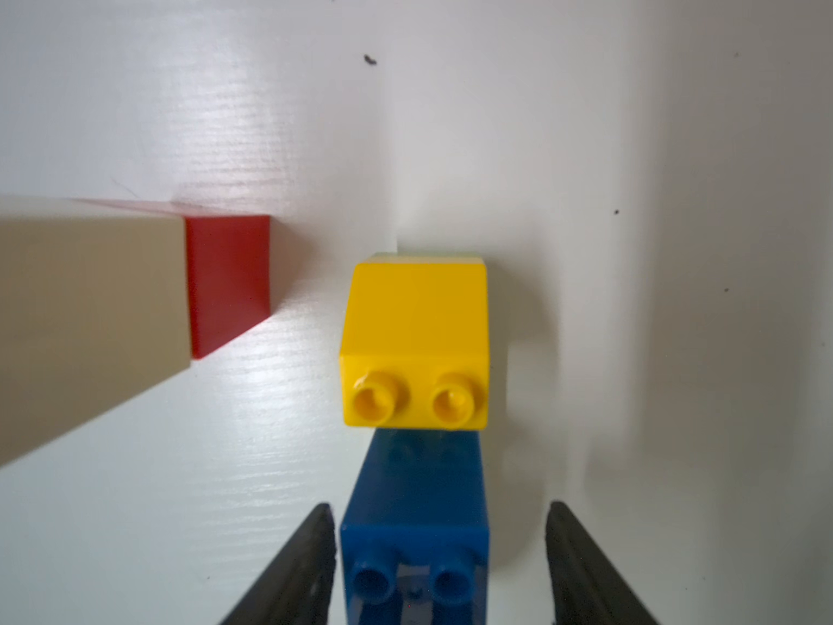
Q: aim check on the red square plastic brick at <227, 243>, tolerance 3.8 cm
A: no
Q: what's the in-plane offset to the blue brick at <415, 533> from the tool tip's line
Answer in cm. Positive means right and down.
A: -0.8, -2.2
Q: Shift the hand to face the yellow brick at <415, 343>: how much over and up or down, in cm? Positive means right and down.
A: -0.8, -4.9
Q: Determine if the end effector, advanced 4.5 cm along its pointing direction, would still be short of the red square plastic brick at <227, 243>.
A: no
Q: What's the remaining forward stroke to the yellow brick at <415, 343>, in cm?
A: 0.7
